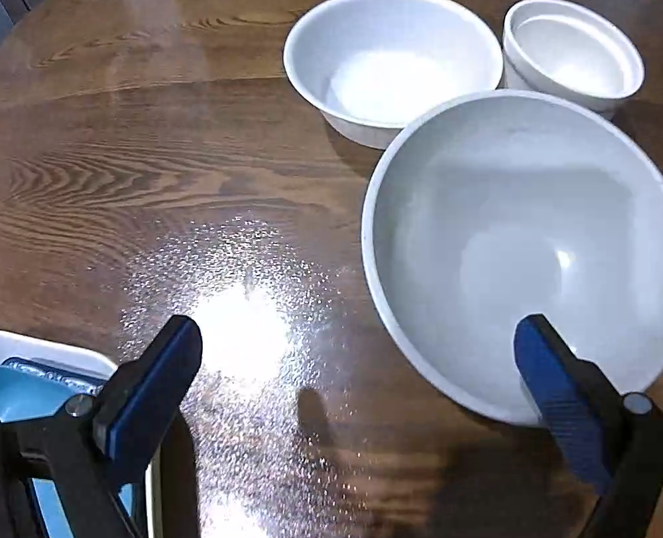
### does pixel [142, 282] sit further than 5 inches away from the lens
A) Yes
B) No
A)

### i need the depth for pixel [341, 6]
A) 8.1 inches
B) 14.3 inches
A)

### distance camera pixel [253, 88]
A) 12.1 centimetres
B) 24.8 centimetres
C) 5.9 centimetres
B)

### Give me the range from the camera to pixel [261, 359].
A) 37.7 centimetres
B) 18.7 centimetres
B)

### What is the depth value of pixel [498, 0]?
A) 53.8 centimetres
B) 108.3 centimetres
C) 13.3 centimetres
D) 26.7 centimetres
D)

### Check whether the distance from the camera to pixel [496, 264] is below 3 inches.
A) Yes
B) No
B)

